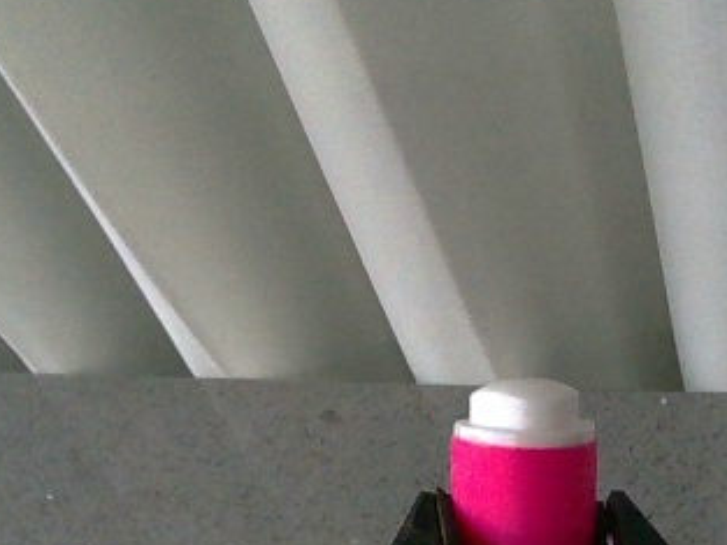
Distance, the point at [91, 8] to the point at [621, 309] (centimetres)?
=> My estimate is 29.4 cm.
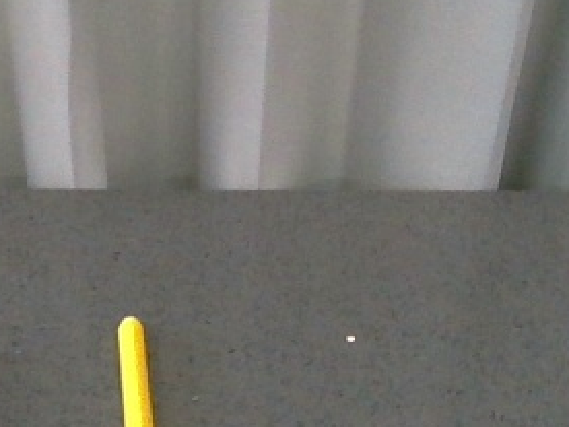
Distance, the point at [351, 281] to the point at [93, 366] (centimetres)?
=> My estimate is 18.3 cm.
